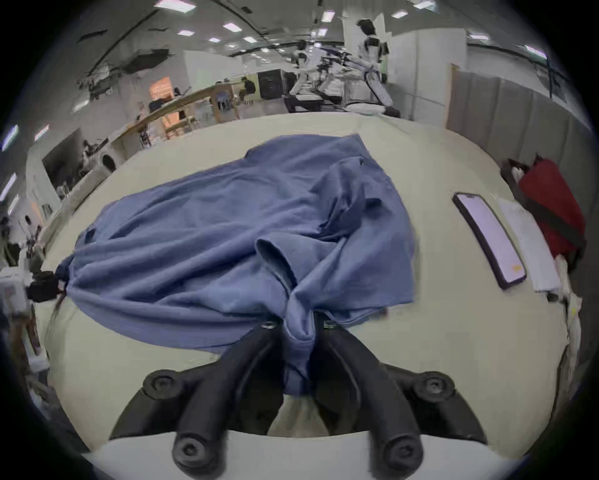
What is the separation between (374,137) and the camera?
37.2 cm

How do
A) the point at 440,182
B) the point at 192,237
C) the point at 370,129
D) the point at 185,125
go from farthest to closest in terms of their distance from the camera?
the point at 185,125 → the point at 370,129 → the point at 440,182 → the point at 192,237

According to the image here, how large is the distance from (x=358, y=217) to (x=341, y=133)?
364 millimetres

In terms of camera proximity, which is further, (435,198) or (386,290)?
(435,198)

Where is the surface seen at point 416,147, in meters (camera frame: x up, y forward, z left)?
(0.223, 0.330, -0.281)

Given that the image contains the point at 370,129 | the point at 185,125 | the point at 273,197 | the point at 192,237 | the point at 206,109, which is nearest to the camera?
the point at 192,237

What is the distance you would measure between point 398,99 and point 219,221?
3710mm

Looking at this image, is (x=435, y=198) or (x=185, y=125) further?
(x=185, y=125)

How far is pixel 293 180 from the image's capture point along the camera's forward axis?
190 mm

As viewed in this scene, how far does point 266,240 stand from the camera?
12.5 cm

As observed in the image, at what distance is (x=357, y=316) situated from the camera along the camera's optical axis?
4.10 inches

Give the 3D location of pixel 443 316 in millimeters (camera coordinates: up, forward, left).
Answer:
(-63, 107, -120)

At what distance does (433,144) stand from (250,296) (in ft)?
1.878

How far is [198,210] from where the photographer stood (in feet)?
0.571

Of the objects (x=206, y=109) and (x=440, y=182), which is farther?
(x=206, y=109)

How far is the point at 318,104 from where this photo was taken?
2.711 metres

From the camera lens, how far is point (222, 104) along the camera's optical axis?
4.618 meters

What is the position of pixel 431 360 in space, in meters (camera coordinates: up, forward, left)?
(-0.089, 0.087, -0.098)

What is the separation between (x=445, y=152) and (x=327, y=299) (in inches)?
19.91

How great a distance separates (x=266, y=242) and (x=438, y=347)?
15.8cm

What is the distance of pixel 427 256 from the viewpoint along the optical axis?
14.5cm

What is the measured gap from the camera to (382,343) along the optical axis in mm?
104

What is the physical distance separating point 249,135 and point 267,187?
1.219ft
